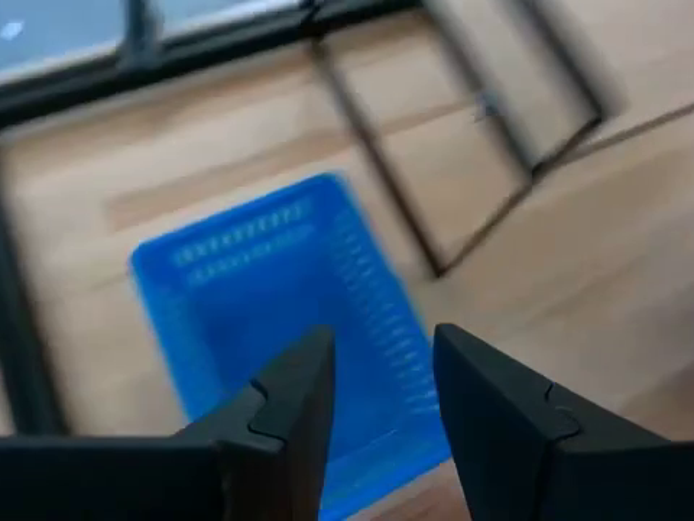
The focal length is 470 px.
<question>Work out how far the blue basket at (275, 313) is from the camera's viewpoint. Give it in cm. Tell me briefly.</question>
<answer>Maybe 28.0 cm.</answer>
<question>what depth is the surface at (433, 262) at
Give it in cm. Tell me briefly.</question>
<answer>Depth: 30.1 cm.</answer>
<question>For the surface at (166, 42) and the surface at (80, 291), whose distance to the camera is larger? Tell me briefly.</question>
<answer>The surface at (166, 42) is further away.</answer>
<question>Is the surface at (100, 197) less than 63 cm away from where the picture was taken?</question>
<answer>Yes.</answer>
<question>Which is closer to where the photo was taken from, the surface at (156, 113) or the surface at (302, 187)? Tell me briefly.</question>
<answer>The surface at (302, 187), it seems.</answer>
